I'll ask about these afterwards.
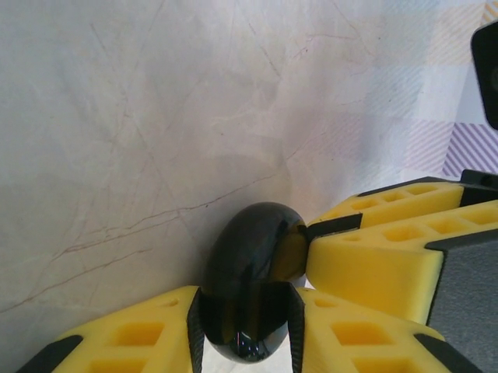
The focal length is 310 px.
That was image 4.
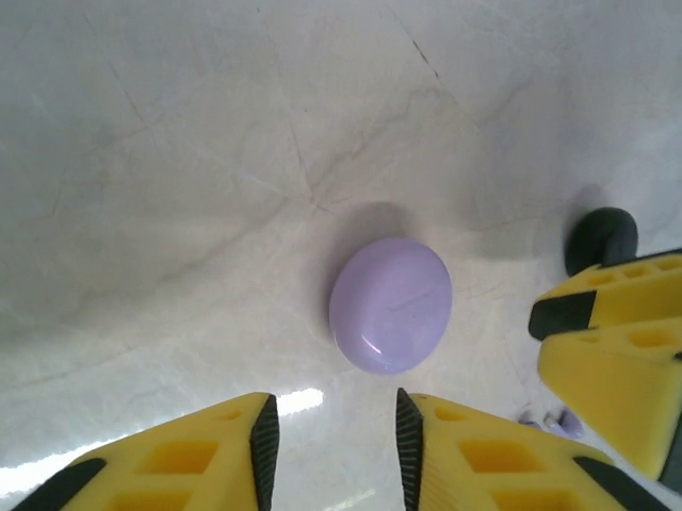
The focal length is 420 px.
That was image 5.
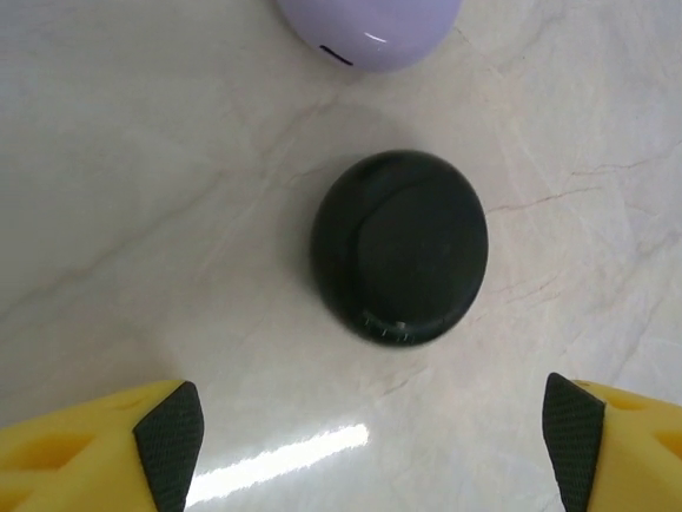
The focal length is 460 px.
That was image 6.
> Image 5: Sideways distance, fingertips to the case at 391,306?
Roughly 1.8 cm to the right.
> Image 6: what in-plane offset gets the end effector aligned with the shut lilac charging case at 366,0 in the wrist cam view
Jog 0.1 cm to the left and 7.3 cm up.
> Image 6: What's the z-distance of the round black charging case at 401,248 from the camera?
The camera is 11.0 cm from the round black charging case at 401,248.
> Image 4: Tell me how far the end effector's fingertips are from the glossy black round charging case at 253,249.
1.9 cm from the fingertips.
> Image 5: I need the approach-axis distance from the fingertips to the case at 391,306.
I'd say 4.8 cm.
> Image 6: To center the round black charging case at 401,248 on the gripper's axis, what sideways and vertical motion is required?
Shift it 0.7 cm to the right and 2.0 cm up.
